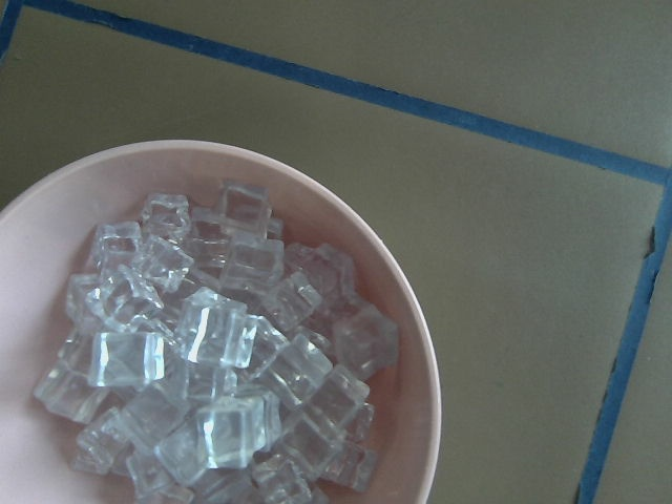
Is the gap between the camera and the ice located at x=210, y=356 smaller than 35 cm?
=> Yes
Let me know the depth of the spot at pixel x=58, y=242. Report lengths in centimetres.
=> The spot at pixel x=58, y=242 sits about 22.3 cm away.
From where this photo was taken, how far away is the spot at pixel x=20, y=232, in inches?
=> 8.0 in.
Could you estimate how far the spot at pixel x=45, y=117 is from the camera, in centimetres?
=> The spot at pixel x=45, y=117 sits about 29.3 cm away.
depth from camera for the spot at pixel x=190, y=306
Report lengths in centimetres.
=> I'd say 22.9 cm.
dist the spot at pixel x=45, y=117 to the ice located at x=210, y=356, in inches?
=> I'd say 7.4 in.
